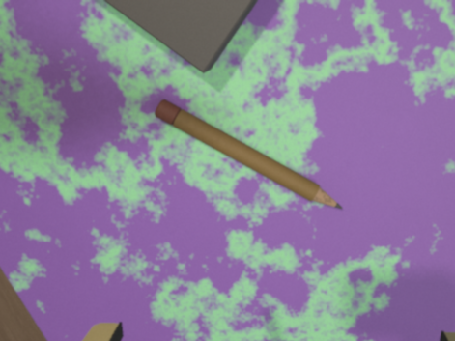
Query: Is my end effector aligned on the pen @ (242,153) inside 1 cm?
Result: No
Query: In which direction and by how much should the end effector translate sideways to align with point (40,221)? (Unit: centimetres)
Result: 13.8 cm to the left
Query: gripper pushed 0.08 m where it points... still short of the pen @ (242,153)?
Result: Yes
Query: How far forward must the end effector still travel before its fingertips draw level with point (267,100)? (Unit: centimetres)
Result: About 15.1 cm
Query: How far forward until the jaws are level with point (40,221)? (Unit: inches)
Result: About 5.9 in
